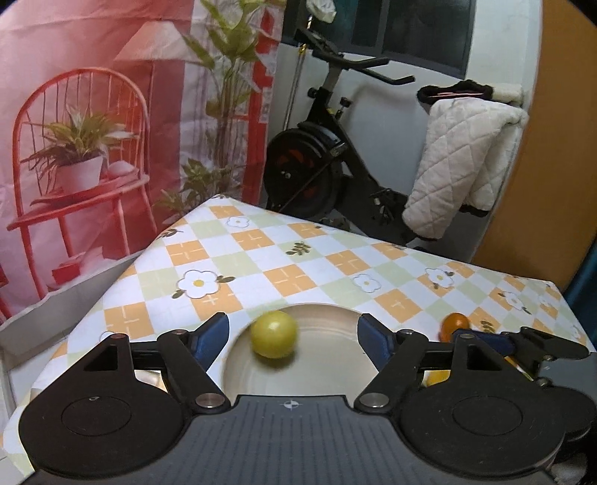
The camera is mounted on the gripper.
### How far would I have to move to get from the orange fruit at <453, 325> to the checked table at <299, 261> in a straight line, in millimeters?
The distance is about 243 millimeters.

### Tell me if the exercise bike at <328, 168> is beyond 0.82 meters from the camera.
yes

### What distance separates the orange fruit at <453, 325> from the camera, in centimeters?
That's 30.1 centimeters.

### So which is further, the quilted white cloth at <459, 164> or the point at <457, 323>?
I think the quilted white cloth at <459, 164>.

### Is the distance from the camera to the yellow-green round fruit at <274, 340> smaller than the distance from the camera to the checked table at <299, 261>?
yes

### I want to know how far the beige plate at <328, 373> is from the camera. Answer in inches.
10.3 inches.

